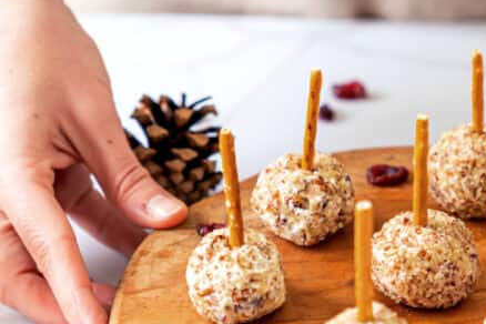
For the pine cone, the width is 4.3 cm.
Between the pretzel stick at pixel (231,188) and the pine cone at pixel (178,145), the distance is 14.4 cm.
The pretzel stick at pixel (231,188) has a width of 0.6 cm.
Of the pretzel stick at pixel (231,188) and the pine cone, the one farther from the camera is the pine cone.
